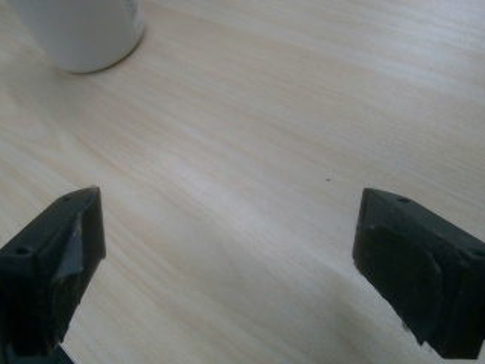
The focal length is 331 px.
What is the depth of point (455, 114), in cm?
14.9
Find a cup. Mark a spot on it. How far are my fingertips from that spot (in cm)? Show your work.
Where the fingertips would meet: pixel (224, 200), depth ≈ 11.2 cm
Cup: pixel (85, 29), depth ≈ 19.2 cm
Ahead = object depth - fingertip depth = 19.2 - 11.2 = 8.0 cm
Right of the fingertips ≈ -7.5 cm
Down from the fingertips ≈ -9.6 cm
Straight-line distance = √(ahead² + right² + down²) = √(8.0² + (-7.5)² + (-9.6)²) = 14.6 cm
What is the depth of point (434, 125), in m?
0.148
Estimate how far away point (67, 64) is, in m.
0.213
